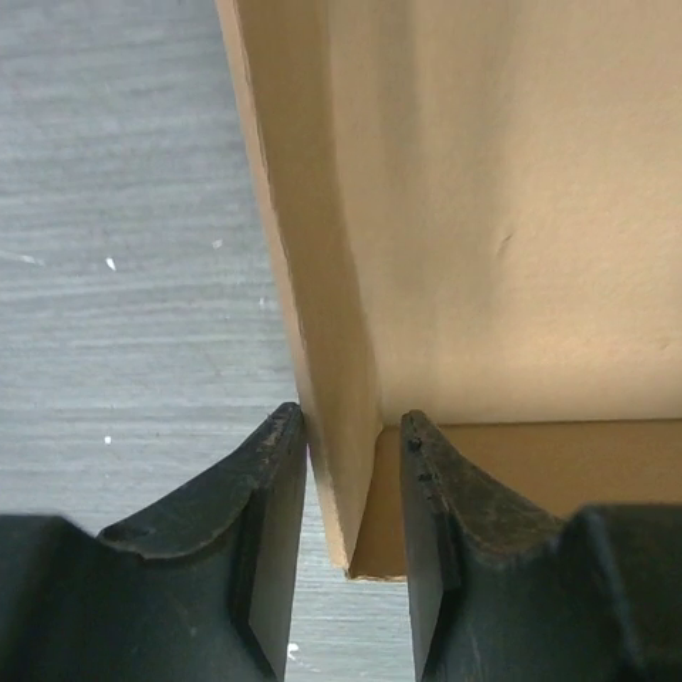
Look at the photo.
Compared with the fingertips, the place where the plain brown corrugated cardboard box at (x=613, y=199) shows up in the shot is higher.
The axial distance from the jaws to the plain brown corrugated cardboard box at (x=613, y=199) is 5 centimetres.
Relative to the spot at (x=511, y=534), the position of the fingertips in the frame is higher.
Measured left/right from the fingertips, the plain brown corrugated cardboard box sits 7 centimetres right.
